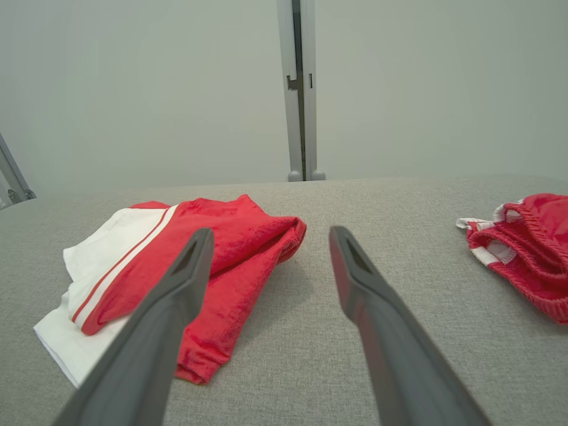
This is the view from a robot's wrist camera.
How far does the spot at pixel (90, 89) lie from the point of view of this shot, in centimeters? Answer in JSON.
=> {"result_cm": 79.6}
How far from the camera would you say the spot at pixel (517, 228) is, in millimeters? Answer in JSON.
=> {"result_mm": 284}
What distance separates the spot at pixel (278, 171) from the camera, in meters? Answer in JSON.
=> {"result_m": 0.888}
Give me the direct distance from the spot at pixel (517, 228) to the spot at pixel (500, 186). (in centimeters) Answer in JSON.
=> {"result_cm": 19.5}
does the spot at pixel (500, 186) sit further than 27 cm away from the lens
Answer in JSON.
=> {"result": true}
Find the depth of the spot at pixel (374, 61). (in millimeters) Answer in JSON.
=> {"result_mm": 719}
